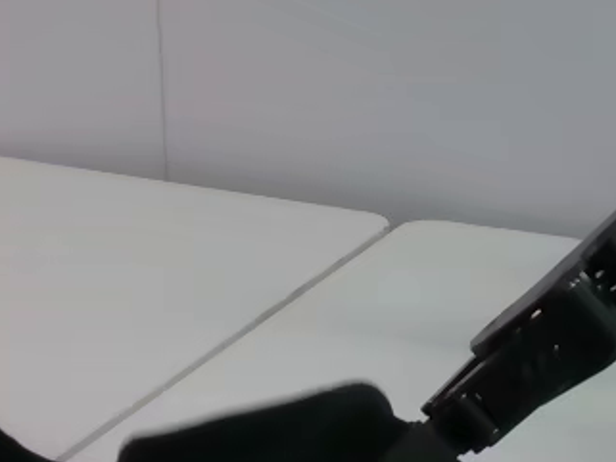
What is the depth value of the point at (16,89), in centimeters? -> 102 cm
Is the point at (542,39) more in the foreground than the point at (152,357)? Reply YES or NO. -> NO
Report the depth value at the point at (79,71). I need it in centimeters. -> 99 cm
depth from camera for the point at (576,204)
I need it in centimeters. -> 87 cm
